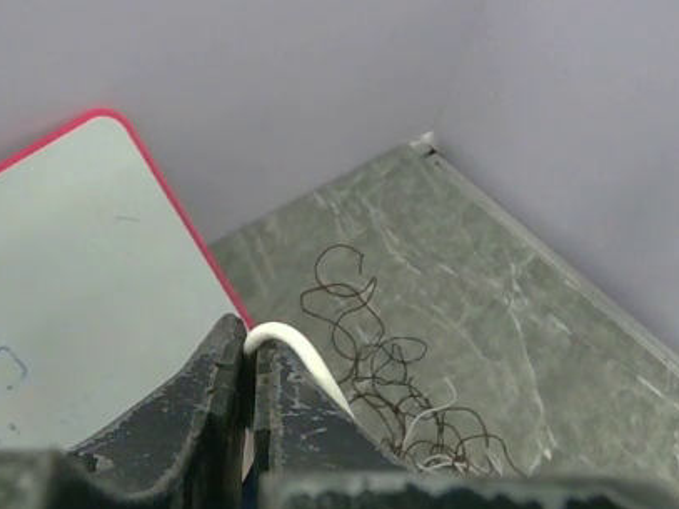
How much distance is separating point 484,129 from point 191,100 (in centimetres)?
43.9

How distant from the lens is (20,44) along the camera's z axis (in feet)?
1.494

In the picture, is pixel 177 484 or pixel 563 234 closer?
pixel 177 484

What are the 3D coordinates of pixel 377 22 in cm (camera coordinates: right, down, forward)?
(3.7, -23.3, 72.3)

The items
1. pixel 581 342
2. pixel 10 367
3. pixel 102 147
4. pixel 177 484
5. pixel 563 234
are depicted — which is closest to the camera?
pixel 177 484

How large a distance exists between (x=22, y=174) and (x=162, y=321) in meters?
0.158

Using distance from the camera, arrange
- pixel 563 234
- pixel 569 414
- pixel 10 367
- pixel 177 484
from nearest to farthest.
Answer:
pixel 177 484 < pixel 10 367 < pixel 569 414 < pixel 563 234

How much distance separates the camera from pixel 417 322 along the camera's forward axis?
777mm

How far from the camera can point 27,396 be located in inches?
19.85

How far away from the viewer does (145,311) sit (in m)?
0.565

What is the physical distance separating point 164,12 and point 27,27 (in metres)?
0.107

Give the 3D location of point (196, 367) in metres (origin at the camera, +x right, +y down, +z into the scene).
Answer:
(-0.022, 0.017, 0.110)

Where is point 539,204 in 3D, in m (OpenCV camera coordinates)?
(0.246, -0.063, 0.915)

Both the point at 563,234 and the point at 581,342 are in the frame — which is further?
the point at 563,234

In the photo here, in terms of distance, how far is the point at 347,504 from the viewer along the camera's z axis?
3.3 cm

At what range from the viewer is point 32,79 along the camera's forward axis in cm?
48.1

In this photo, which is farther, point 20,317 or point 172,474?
point 20,317

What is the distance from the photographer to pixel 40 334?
0.512 meters

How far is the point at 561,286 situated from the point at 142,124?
1.695ft

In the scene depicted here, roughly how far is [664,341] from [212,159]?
563 millimetres

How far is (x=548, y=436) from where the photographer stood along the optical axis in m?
0.726

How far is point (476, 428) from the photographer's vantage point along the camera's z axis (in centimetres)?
71.4

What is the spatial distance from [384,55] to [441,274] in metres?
0.250
